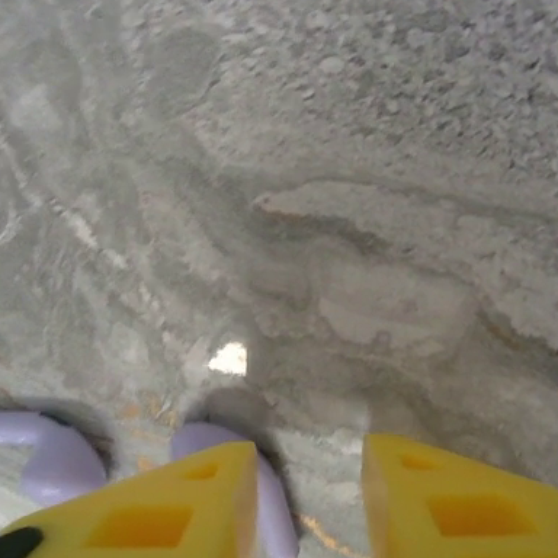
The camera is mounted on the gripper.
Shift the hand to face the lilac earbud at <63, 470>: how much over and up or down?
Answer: left by 5 centimetres / down by 1 centimetre
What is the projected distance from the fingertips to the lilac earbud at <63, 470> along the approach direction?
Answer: 1 centimetre
